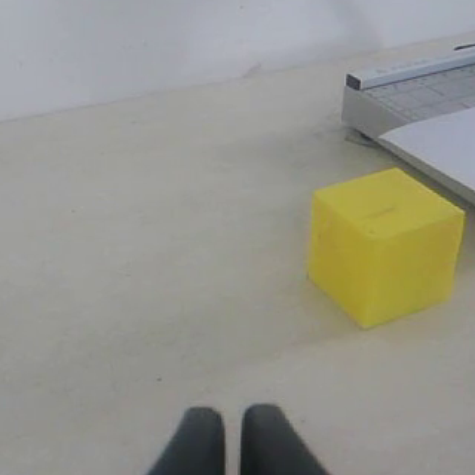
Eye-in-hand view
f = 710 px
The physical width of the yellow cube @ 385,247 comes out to 9.3 cm.
